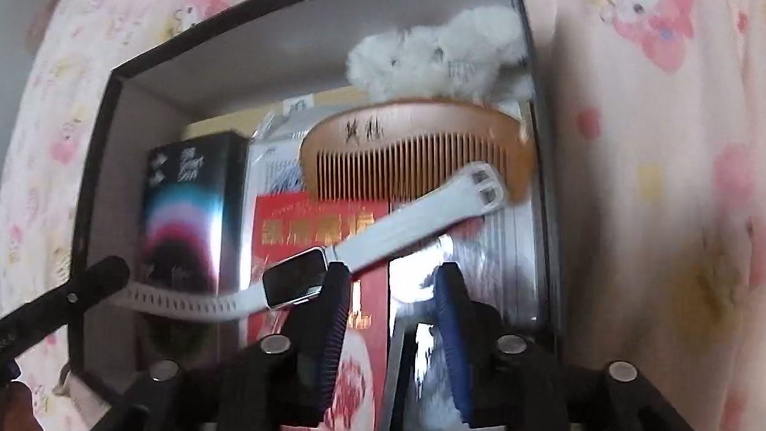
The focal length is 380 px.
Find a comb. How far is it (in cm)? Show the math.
Location: (395, 150)
Opposite edges: (418, 99), (418, 197)
Apparent size = 197 − 99 = 98 px
Actual size ≈ 4.8 cm
Distance = focal length × actual size / apparent size = 380 × 4.8 / 98 = 18.6 cm
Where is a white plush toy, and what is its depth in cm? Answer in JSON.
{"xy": [452, 61], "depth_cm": 17.7}
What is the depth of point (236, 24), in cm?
19.8
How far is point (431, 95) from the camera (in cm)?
18.1
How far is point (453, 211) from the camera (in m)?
0.17
